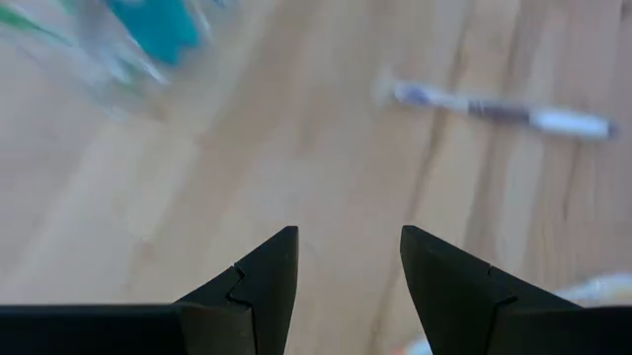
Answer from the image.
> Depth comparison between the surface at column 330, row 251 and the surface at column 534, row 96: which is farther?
The surface at column 534, row 96
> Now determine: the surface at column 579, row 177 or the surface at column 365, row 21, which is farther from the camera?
The surface at column 365, row 21
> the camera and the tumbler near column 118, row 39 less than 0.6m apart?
Yes
